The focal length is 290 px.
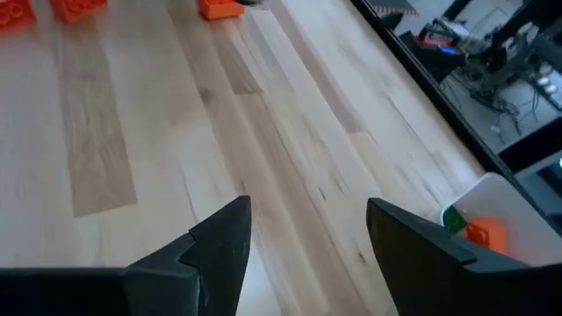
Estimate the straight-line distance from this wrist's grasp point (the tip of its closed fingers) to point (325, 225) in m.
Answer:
0.201

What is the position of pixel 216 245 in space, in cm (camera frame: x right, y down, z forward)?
(-1.6, 2.0, 6.8)

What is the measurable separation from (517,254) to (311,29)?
0.444m

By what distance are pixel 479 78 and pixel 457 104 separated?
2.326 feet

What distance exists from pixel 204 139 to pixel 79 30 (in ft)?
0.661

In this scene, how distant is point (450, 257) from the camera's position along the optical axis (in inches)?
2.42

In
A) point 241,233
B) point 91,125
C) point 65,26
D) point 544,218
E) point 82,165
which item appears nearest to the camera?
point 241,233

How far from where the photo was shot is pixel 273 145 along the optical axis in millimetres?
336

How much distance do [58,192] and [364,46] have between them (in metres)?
0.518

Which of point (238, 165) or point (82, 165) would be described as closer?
point (82, 165)

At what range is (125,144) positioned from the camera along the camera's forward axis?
0.274 m

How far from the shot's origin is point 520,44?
8.762 feet

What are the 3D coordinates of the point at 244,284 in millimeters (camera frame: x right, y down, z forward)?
(-35, 107, 243)

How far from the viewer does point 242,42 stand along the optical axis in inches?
16.50

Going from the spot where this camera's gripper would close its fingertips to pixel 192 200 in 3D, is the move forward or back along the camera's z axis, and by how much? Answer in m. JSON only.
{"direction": "forward", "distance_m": 0.158}

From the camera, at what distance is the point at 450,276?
0.061 m

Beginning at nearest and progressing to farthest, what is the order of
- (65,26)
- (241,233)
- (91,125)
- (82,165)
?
(241,233)
(82,165)
(91,125)
(65,26)

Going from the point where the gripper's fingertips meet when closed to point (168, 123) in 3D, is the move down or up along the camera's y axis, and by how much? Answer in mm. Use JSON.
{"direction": "up", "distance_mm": 57}

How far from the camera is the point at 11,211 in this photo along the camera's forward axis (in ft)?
0.706

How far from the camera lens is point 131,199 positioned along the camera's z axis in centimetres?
24.9

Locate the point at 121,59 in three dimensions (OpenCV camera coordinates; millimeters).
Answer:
(-190, -116, 328)

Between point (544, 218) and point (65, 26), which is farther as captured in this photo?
point (544, 218)

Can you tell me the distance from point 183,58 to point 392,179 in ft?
1.021

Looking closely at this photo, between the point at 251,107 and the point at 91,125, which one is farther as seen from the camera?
the point at 251,107

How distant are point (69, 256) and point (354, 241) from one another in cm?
25.2

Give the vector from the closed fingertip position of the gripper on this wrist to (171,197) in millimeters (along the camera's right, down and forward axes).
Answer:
(-115, 17, 153)

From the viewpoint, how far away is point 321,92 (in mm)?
419
